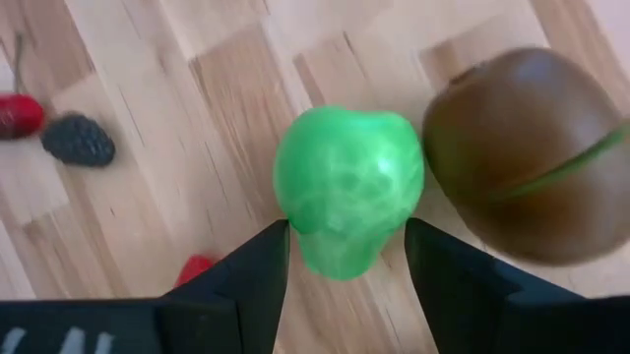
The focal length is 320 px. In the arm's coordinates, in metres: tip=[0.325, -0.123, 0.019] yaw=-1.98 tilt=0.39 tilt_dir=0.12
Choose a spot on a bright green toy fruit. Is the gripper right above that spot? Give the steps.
Bright green toy fruit: at (349, 187)
Going straight down, the gripper lands at: (351, 232)
Offset right in the picture ≈ 0.001 m
Offset up in the picture ≈ 0.016 m
Picture right, in the arm's axes = (cos(yaw), sin(yaw)) = (cos(-1.98), sin(-1.98)) = (-0.398, -0.917)
Picture up, in the arm's axes = (-sin(yaw), cos(yaw)) = (0.917, -0.398)
Move = offset right × picture right + offset up × picture up = 0.001 × (-0.398, -0.917) + 0.016 × (0.917, -0.398) = (0.014, -0.007) m
New position = tip + move = (0.325, -0.123) + (0.014, -0.007) = (0.339, -0.130) m
Distance to move = √(0.014² + (-0.007)²) = 0.016 m
Lined up (within 0.02 m)? 0.016 < 0.02, so yes
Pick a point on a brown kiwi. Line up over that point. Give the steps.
Brown kiwi: at (527, 151)
Going straight down, the gripper lands at: (351, 232)
Offset right in the picture ≈ 0.048 m
Offset up in the picture ≈ 0.026 m
Picture right, in the arm's axes = (cos(yaw), sin(yaw)) = (cos(-1.98), sin(-1.98)) = (-0.398, -0.917)
Picture up, in the arm's axes = (-sin(yaw), cos(yaw)) = (0.917, -0.398)
Move = offset right × picture right + offset up × picture up = 0.048 × (-0.398, -0.917) + 0.026 × (0.917, -0.398) = (0.005, -0.054) m
New position = tip + move = (0.325, -0.123) + (0.005, -0.054) = (0.330, -0.177) m
Distance to move = √(0.005² + (-0.054)²) = 0.054 m
Lined up before moving (within 0.02 m)? 0.054 ≥ 0.02, so no
